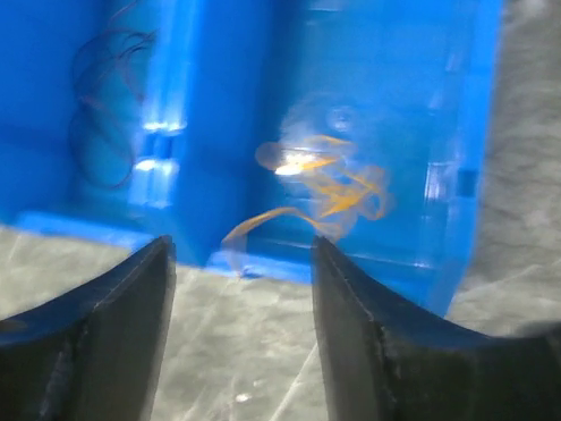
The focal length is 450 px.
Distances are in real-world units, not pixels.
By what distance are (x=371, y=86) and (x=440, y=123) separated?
0.179ft

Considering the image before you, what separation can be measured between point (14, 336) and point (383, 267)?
0.820ft

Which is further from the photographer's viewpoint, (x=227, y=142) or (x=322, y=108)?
(x=322, y=108)

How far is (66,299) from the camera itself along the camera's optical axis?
0.090 meters

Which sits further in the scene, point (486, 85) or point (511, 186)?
point (511, 186)

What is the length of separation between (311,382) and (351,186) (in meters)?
0.137

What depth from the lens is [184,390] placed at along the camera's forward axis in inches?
13.07

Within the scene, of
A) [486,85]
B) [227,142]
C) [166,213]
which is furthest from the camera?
[227,142]

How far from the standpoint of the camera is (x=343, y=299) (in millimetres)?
106

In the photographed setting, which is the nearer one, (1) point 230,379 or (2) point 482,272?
(2) point 482,272

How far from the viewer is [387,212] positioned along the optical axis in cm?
29.9

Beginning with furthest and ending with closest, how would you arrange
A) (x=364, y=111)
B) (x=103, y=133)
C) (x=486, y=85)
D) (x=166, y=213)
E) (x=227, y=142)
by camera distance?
1. (x=103, y=133)
2. (x=364, y=111)
3. (x=227, y=142)
4. (x=166, y=213)
5. (x=486, y=85)

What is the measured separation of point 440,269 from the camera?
0.655 feet

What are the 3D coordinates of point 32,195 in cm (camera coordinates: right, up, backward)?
(-18.5, 1.1, -32.1)

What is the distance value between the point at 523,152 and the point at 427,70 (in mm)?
79

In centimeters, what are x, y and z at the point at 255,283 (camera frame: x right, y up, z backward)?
(-1.8, -5.2, -32.2)

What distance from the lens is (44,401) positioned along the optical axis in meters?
0.065

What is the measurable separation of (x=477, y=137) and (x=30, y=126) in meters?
0.291

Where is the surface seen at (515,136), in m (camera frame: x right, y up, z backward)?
(0.149, 0.047, -0.286)

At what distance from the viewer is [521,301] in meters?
0.282

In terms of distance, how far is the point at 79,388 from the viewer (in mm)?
78

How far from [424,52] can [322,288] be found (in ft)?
0.719

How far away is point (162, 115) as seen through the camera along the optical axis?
221mm
